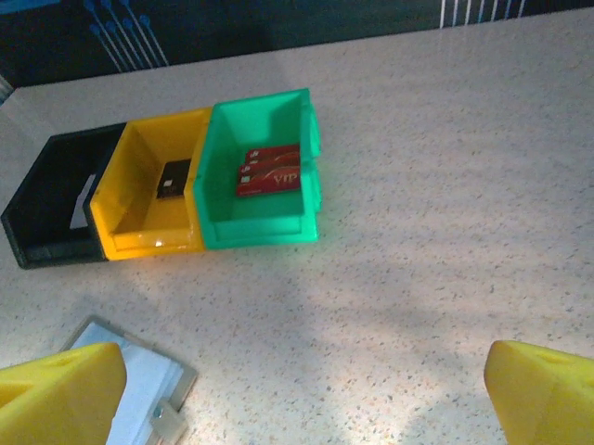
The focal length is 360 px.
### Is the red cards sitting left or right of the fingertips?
left

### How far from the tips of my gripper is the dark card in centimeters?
43.9

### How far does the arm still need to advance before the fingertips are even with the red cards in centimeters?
36.3

